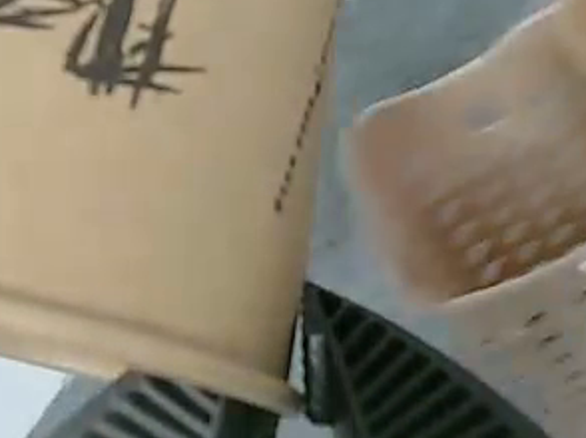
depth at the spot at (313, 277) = 45.4 cm
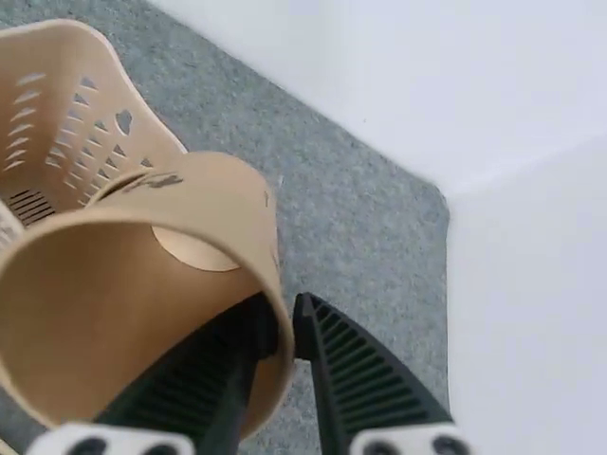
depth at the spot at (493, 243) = 54.3 cm
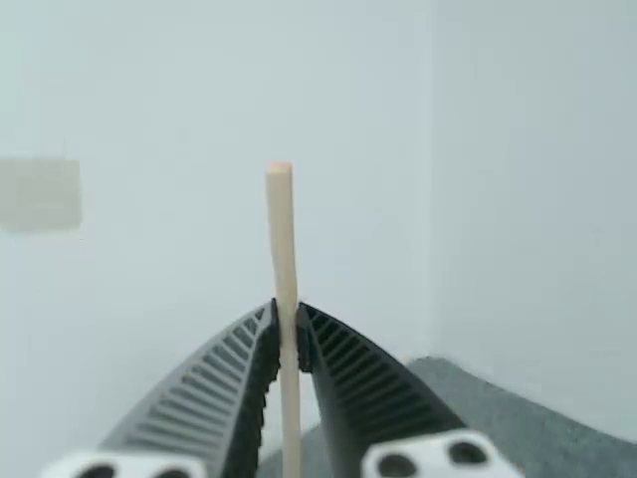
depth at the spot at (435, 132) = 65.8 cm
